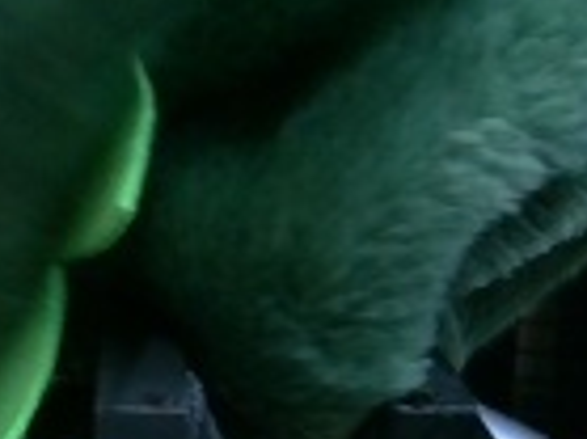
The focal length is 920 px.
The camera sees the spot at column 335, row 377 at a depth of 8.3 centimeters.
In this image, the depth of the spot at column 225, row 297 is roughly 8.4 centimeters.
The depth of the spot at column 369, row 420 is 8.5 centimeters.
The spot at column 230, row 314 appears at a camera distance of 8.5 centimeters.
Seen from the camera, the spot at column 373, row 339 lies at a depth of 8.2 centimeters.
